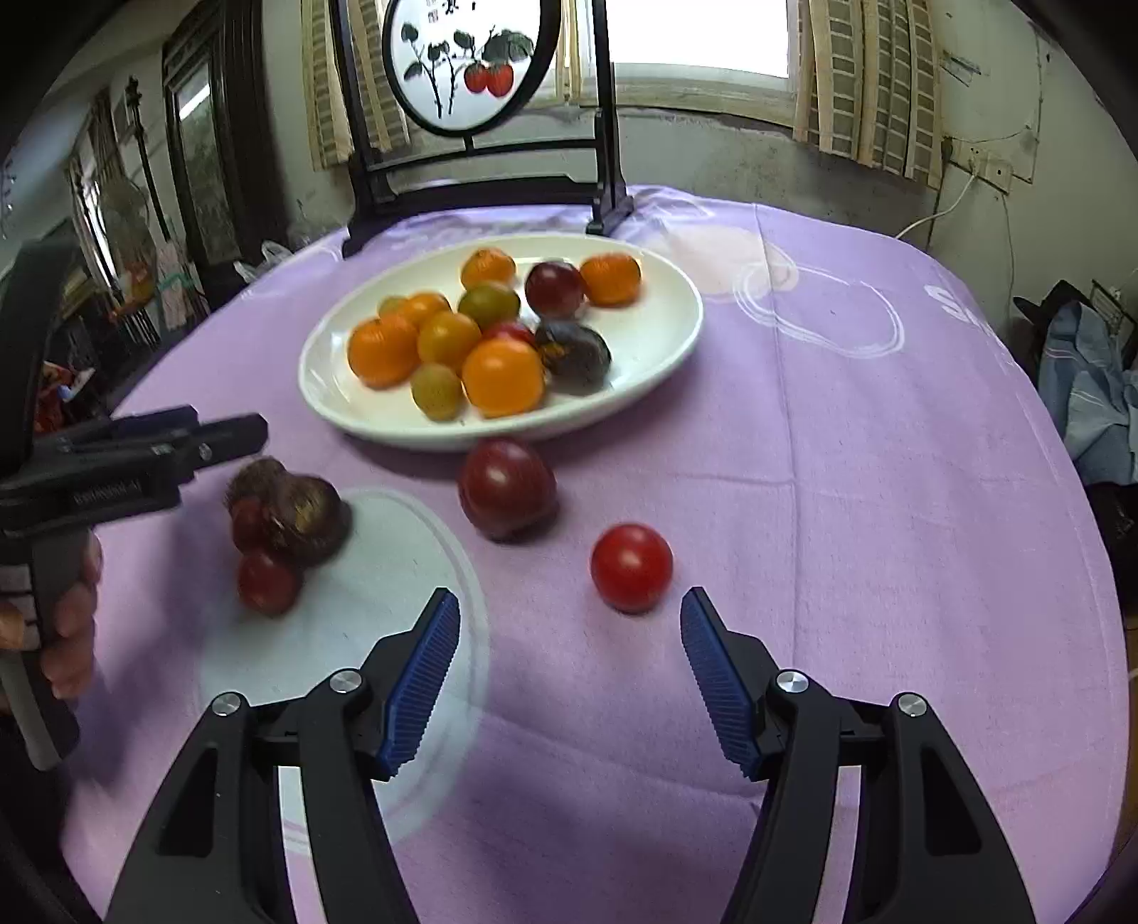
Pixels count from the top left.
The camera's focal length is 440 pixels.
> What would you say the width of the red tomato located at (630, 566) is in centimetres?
2.9 cm
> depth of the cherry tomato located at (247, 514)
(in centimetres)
16.5 cm
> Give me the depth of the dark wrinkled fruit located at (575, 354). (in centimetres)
20.7 cm
